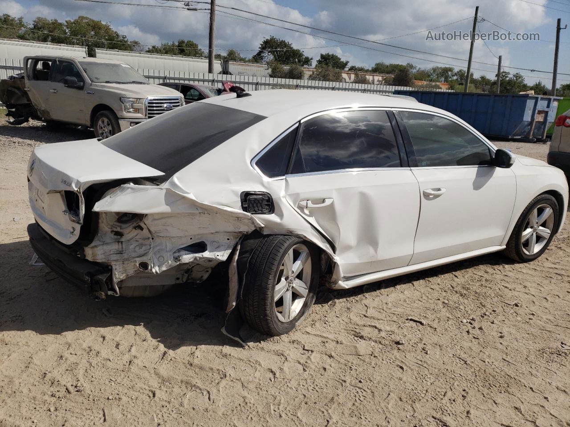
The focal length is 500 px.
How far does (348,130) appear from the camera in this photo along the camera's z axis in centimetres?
381

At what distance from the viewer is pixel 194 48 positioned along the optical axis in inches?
2362

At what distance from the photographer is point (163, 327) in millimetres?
3568

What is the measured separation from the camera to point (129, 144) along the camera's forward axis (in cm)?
385

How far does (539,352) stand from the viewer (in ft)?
11.6

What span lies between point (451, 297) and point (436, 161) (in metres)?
1.19

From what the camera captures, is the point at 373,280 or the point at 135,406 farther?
the point at 373,280

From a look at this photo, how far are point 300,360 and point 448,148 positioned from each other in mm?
2299

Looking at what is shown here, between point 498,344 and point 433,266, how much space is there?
0.91 m

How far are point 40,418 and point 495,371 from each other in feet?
8.95

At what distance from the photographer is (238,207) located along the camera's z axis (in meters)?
3.12

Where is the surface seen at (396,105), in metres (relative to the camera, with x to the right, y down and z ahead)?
(0.92, -0.89, 4.16)

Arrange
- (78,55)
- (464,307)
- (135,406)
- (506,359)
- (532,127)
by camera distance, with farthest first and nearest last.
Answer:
1. (78,55)
2. (532,127)
3. (464,307)
4. (506,359)
5. (135,406)

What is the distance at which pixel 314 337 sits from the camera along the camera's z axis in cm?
356

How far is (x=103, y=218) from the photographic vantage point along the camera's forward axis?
3.09m

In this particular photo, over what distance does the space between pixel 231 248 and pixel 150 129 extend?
4.70 feet

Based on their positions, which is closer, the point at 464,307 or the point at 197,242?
the point at 197,242

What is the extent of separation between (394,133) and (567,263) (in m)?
2.77

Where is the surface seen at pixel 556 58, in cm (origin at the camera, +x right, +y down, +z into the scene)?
(2133, -1220, 3947)

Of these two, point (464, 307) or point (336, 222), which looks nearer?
point (336, 222)

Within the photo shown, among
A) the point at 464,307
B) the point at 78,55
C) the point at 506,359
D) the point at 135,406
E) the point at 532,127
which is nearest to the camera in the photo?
the point at 135,406

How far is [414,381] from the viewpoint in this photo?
123 inches

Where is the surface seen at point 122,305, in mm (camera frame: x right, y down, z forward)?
(-1241, 705, 3830)
